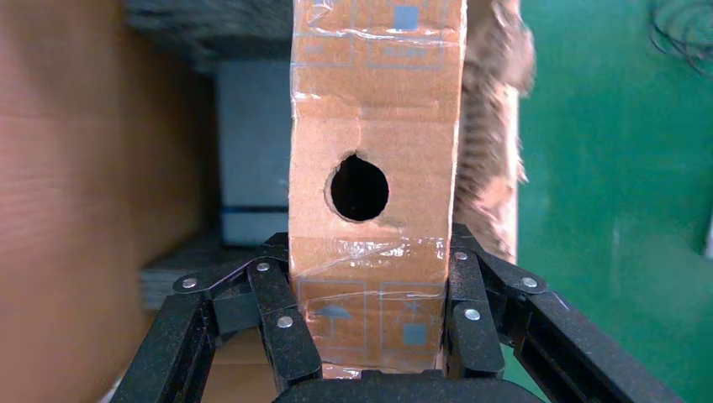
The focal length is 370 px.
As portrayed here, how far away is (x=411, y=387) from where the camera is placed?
0.071m

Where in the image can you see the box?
(374,185)
